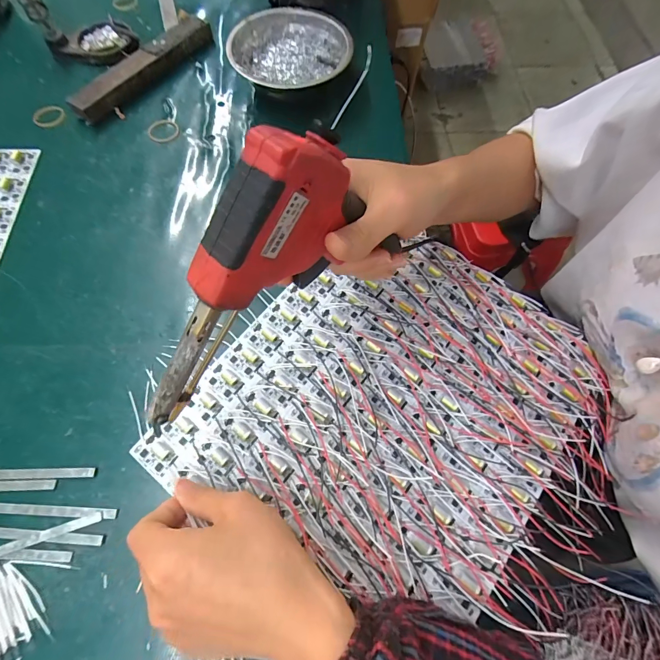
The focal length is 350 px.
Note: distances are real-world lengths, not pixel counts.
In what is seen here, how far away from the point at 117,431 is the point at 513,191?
394 millimetres

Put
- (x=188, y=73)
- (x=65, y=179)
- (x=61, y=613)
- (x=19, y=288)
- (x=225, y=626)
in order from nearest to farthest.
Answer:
1. (x=225, y=626)
2. (x=61, y=613)
3. (x=19, y=288)
4. (x=65, y=179)
5. (x=188, y=73)

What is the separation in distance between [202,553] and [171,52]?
1.672 feet

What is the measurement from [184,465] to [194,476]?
0.013 meters

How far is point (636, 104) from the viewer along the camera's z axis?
9.63 inches

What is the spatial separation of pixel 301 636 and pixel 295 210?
0.198 m

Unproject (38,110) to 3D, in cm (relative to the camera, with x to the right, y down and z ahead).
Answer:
(-31.9, -24.0, 38.6)

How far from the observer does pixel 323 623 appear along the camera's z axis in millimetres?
166

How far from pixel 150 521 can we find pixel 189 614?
0.186ft

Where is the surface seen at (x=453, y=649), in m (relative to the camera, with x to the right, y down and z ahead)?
(0.063, 0.164, 0.181)

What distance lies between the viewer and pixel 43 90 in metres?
0.401

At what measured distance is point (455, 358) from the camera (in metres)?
0.281

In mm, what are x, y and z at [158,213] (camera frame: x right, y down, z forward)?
(-162, -110, 332)

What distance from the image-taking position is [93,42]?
42.7cm

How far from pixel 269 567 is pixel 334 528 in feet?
0.232

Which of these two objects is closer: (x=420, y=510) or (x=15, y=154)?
(x=420, y=510)

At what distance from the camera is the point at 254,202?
149 millimetres

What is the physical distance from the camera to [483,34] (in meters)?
1.331

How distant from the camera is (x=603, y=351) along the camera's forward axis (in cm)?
25.4

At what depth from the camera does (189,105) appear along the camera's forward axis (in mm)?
390

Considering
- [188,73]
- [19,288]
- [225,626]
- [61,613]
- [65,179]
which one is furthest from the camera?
[188,73]

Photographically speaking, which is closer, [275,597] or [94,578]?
[275,597]

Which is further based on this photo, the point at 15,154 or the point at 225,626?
the point at 15,154
